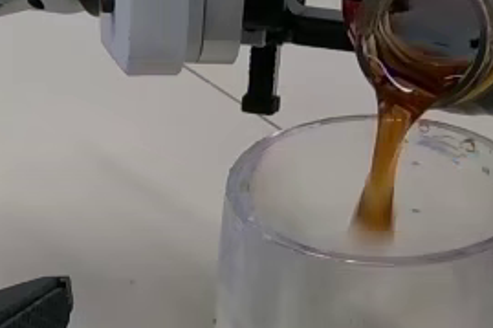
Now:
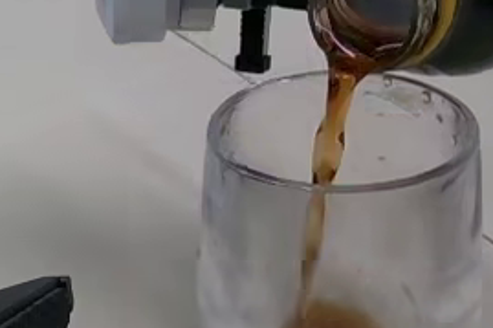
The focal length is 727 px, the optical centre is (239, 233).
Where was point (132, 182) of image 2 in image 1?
[137, 221]
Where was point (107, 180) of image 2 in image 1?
[110, 219]
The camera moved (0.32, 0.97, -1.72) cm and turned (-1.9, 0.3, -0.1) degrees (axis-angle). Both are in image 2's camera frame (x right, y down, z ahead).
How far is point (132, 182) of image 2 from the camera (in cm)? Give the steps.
In image 1: (137, 221)
Lens distortion: small
Without the rotation = (137, 221) rotated by (1.9, -0.3, 0.1) degrees = (133, 197)
Parallax in y = 197 − 182 = 15 px
Pixels from centre = 197 − 233 = -36 px
Depth = (focal length × move down − pixels from centre × move ahead) / parallax = (727 × 0.97 − (-36) × (-1.72)) / 15 = (705.19 − 61.92) / 15 = 643.27 / 15 = 42.9 cm
